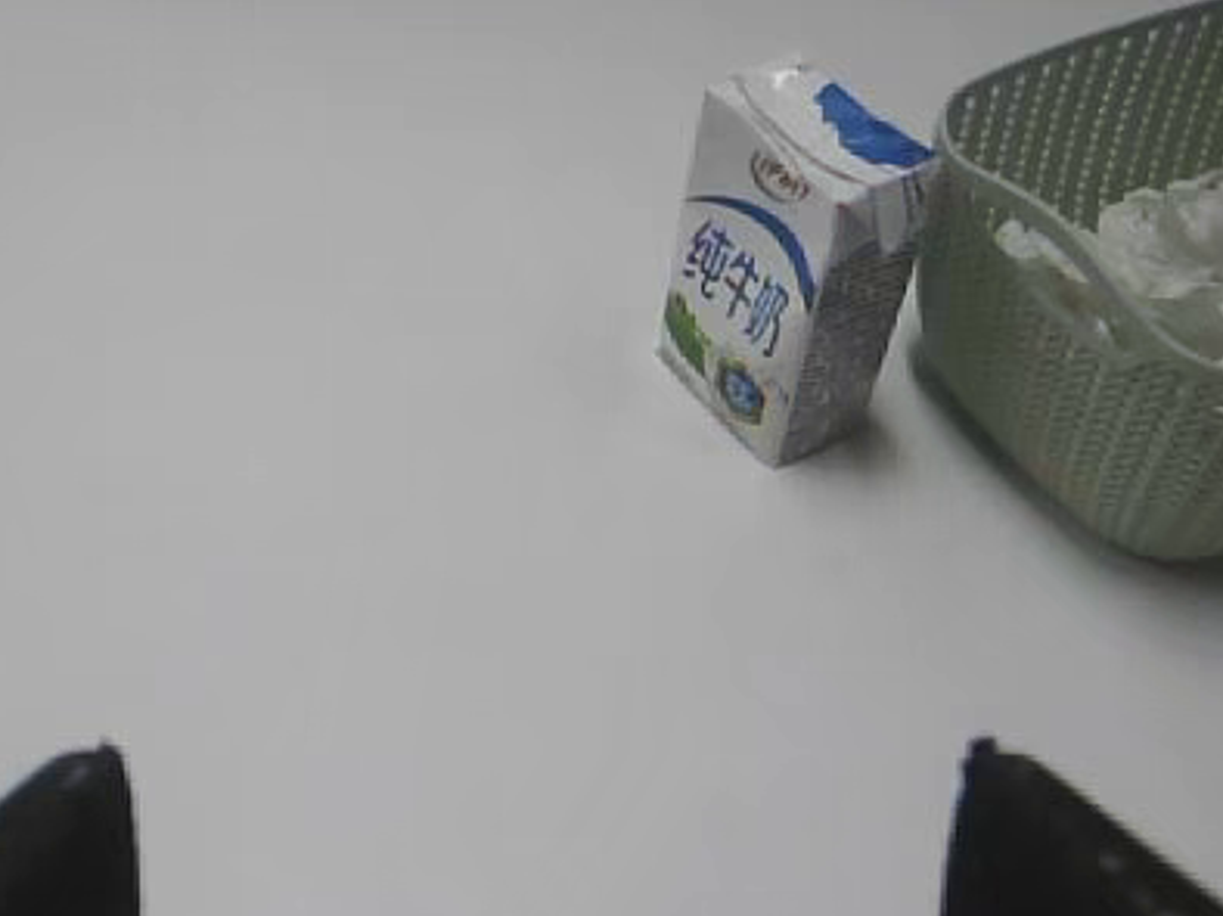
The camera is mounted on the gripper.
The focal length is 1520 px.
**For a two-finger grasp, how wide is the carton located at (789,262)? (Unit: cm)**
Approximately 6.8 cm.

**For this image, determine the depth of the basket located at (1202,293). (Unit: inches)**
Approximately 18.2 in.

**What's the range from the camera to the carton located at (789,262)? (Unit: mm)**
Approximately 418 mm.

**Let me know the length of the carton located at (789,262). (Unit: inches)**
Approximately 4.5 in.

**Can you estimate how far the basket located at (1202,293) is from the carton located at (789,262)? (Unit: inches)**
Approximately 5.5 in.

